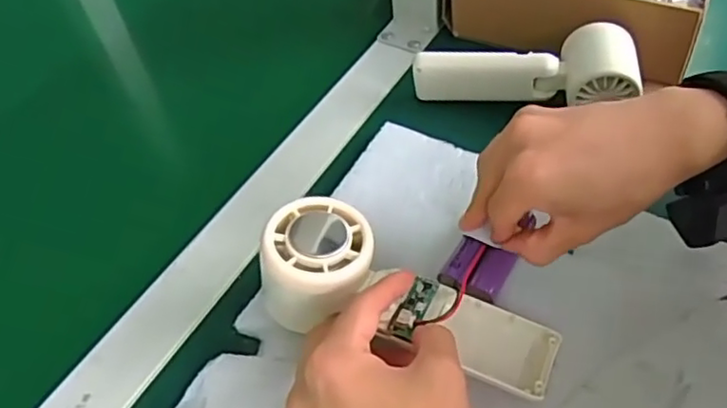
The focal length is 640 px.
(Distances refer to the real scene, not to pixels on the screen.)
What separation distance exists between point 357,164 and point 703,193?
8.83 inches

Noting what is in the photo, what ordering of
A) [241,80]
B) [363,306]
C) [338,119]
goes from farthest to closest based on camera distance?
[241,80] > [338,119] > [363,306]

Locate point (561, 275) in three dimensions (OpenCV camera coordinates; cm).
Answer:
(12.1, 4.4, 37.7)

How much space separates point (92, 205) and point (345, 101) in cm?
36.2

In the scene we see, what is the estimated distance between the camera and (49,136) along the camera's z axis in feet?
2.433

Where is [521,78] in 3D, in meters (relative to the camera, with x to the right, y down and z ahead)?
(0.116, -0.092, 0.458)

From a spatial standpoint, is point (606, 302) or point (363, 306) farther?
point (606, 302)

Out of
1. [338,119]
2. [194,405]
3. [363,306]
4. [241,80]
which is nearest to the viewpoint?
[363,306]

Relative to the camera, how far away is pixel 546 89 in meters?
0.464

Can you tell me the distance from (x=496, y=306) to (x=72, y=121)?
568 millimetres

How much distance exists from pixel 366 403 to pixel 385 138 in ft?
0.759

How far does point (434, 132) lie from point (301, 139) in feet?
0.321

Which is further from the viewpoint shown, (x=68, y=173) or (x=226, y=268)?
(x=68, y=173)

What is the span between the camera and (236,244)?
420 mm

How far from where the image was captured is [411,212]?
41.5 cm

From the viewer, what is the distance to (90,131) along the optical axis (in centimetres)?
77.5

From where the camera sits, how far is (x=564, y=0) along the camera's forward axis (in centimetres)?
46.4

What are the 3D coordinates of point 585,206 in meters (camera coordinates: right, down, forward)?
(0.109, 0.001, 0.301)

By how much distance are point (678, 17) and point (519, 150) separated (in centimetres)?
23.0

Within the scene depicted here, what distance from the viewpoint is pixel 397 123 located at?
1.535ft

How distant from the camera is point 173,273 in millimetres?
420

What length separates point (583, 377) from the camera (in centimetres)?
33.6
